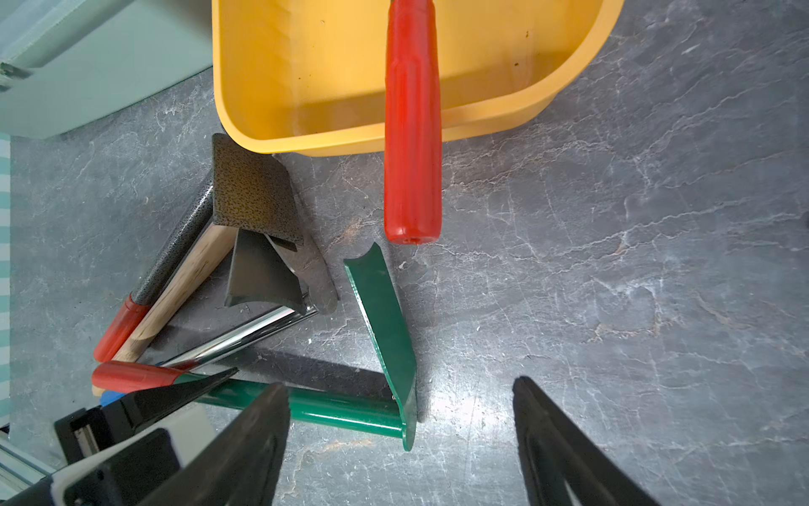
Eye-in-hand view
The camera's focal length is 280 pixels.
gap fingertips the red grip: 10.2 cm.
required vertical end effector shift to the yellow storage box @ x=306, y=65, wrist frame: Up by 10.8 cm.
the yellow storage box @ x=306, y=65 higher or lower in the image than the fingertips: Higher.
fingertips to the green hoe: 10.8 cm.
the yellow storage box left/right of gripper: Left.
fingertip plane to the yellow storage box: 23.4 cm.
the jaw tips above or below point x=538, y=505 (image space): Above.
